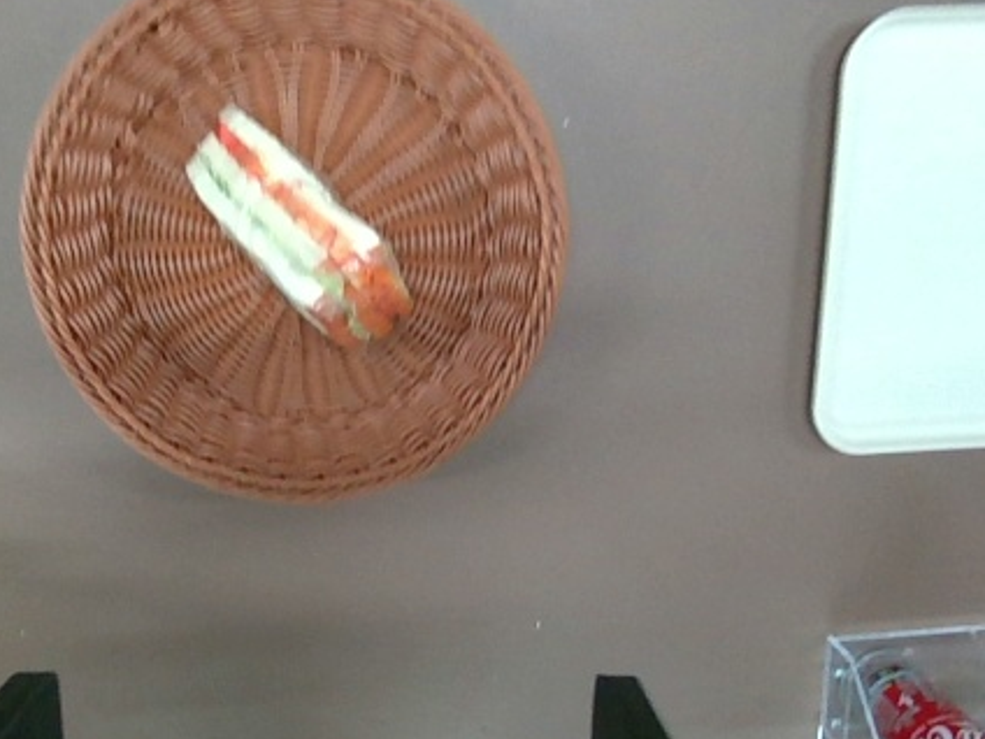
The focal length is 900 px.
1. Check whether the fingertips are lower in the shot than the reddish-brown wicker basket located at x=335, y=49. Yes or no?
yes
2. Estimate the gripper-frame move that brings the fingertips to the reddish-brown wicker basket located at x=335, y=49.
left: 0.9 in; up: 7.4 in; forward: 14.6 in
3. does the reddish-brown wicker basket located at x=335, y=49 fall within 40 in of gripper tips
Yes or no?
yes
